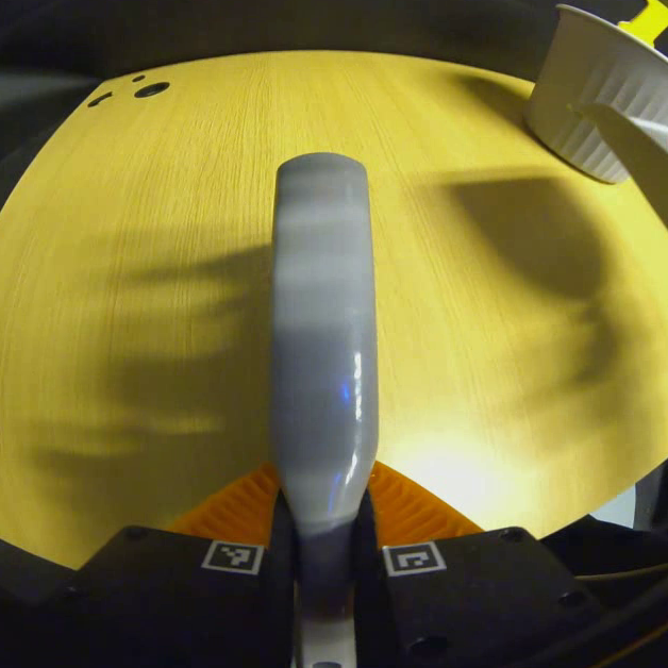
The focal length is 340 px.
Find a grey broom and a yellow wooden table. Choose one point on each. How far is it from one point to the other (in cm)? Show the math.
Grey broom: at (323, 341), depth ≈ 10.4 cm
Yellow wooden table: at (136, 267), depth ≈ 21.6 cm
Gap in the image plane ≈ 14.2 cm
Depth gap = 21.6 - 10.4 = 11.2 cm
Straight-line distance = √(gap in the image plane² + depth gap²) = √(14.2² + 11.2²) = 18.1 cm
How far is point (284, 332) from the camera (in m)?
0.106
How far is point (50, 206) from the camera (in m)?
0.245
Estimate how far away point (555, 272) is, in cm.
22.9
